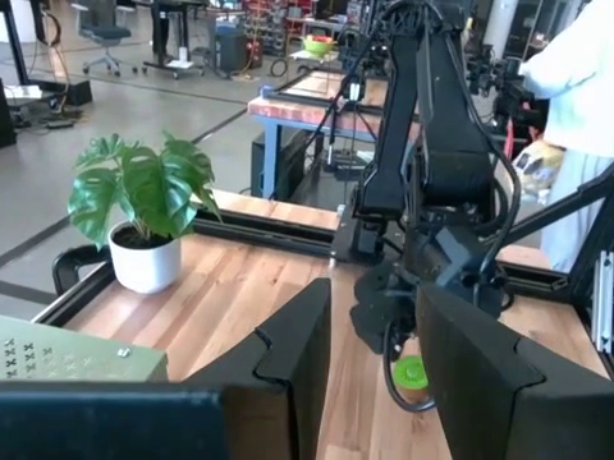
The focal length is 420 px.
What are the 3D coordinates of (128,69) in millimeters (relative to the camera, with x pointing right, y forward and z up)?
(-2290, 5492, 2071)

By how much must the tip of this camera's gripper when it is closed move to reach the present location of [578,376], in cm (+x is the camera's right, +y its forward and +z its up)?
(2.2, -5.1, -0.1)

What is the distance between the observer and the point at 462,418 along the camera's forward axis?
7.5cm

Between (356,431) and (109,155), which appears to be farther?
(109,155)

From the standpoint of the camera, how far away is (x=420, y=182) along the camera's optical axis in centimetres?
36.6

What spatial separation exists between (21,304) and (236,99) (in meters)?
3.762

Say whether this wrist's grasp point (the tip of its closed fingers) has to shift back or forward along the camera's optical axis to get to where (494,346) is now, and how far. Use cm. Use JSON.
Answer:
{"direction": "back", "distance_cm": 4.1}

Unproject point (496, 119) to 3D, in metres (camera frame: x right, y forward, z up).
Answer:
(0.730, 1.538, 0.425)

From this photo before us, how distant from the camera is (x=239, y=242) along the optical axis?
2.503ft

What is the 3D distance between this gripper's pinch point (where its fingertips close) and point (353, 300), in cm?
53.8

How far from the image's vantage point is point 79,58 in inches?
200.95

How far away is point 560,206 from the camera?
1.933ft

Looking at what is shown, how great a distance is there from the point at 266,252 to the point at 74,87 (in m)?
4.327

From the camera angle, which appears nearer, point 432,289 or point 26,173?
point 432,289

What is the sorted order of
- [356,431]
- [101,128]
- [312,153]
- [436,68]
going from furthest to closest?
1. [101,128]
2. [312,153]
3. [356,431]
4. [436,68]

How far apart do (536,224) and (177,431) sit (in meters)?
0.678

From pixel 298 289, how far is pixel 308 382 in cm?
58.6

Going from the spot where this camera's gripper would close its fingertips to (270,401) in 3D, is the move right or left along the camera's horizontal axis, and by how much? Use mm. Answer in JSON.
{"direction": "left", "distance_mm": 22}

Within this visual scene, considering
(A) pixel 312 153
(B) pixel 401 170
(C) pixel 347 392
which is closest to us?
(C) pixel 347 392

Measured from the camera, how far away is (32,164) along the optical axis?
311.1cm

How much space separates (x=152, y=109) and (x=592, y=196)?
4.599 metres

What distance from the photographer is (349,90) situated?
1502 millimetres

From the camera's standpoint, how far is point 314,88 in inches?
77.98

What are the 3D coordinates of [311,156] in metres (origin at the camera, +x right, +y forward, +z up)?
(0.035, 2.812, 0.497)

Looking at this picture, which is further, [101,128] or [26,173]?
[101,128]

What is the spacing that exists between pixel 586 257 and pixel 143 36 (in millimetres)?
6140

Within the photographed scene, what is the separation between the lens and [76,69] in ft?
16.237
